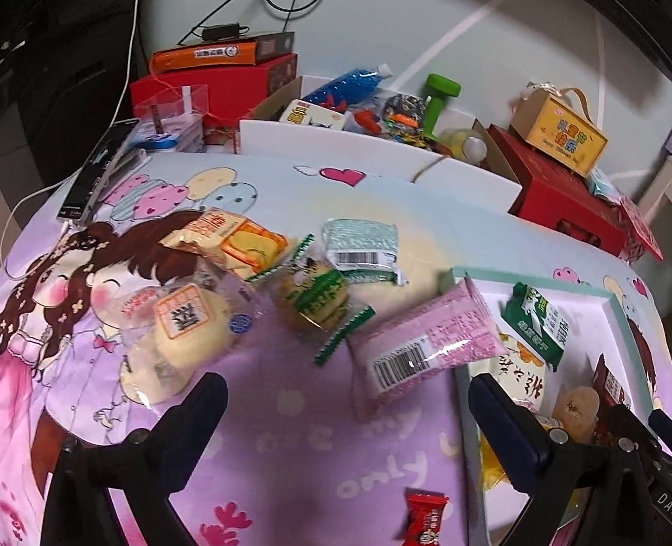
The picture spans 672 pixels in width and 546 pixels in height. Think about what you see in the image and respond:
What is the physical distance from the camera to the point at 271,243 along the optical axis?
0.215 meters

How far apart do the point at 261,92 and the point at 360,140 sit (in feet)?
0.708

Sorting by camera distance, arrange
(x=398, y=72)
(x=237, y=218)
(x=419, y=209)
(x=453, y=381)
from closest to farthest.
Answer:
1. (x=453, y=381)
2. (x=237, y=218)
3. (x=419, y=209)
4. (x=398, y=72)

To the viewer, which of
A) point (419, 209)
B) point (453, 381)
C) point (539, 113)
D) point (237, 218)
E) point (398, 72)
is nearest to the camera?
point (453, 381)

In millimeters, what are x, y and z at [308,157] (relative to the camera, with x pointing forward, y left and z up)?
(358, 37, 154)

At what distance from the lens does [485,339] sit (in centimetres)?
15.0

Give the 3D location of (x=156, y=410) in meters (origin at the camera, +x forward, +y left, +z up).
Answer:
(0.148, 0.123, -0.090)

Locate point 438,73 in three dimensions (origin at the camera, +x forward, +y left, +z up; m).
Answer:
(0.479, -0.213, 0.437)

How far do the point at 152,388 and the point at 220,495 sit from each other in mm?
86

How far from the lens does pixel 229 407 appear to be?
0.528 feet

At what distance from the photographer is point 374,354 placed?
0.168 meters

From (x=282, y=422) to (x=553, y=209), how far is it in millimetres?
514

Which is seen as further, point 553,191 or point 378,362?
point 553,191

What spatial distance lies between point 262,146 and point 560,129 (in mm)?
581

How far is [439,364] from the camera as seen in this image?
0.500ft

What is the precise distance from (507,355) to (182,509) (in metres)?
0.260

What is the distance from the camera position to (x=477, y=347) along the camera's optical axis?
151mm

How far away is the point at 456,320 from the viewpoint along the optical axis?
158 mm

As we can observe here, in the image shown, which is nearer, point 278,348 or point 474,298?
point 474,298

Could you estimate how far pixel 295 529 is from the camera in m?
0.117

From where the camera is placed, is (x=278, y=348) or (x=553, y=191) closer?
(x=278, y=348)

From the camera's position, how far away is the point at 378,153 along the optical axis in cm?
34.6

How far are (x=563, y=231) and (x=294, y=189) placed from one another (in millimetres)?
477
